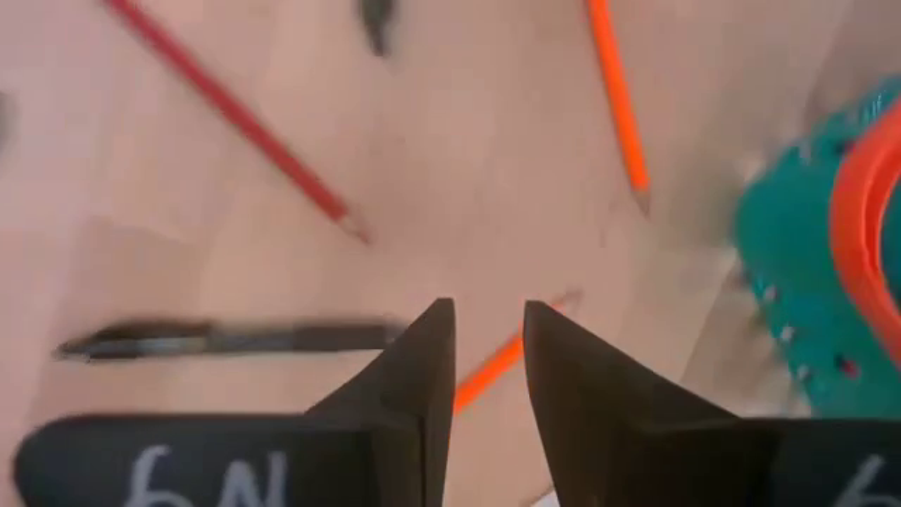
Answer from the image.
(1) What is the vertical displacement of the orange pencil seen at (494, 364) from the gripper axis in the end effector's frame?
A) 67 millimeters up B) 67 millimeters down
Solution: B
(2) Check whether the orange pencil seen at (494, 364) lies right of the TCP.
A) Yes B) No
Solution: A
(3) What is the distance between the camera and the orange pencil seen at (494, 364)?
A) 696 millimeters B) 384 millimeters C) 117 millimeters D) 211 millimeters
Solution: D
